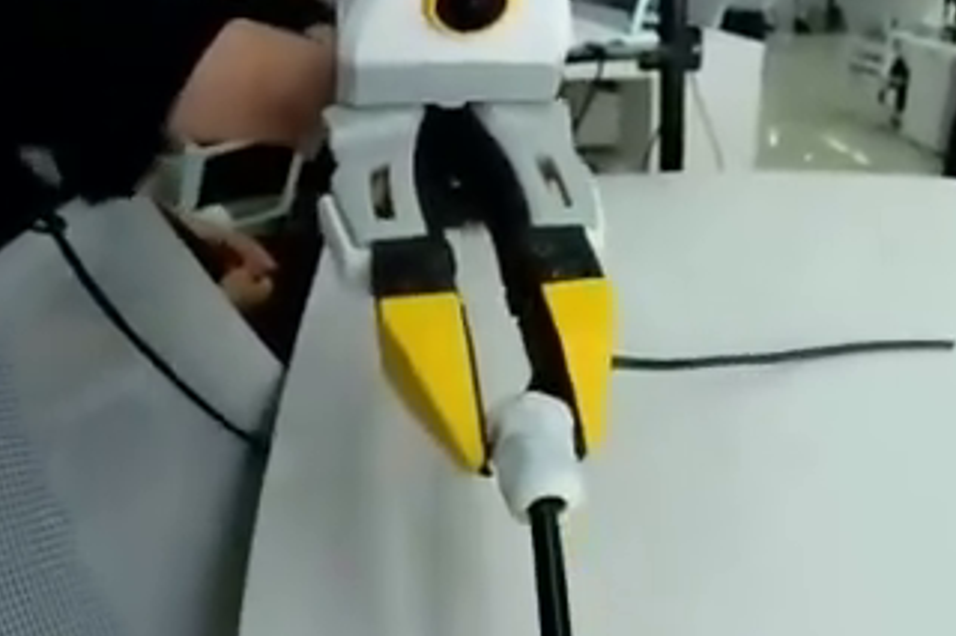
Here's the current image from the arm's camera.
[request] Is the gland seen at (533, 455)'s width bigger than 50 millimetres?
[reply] no
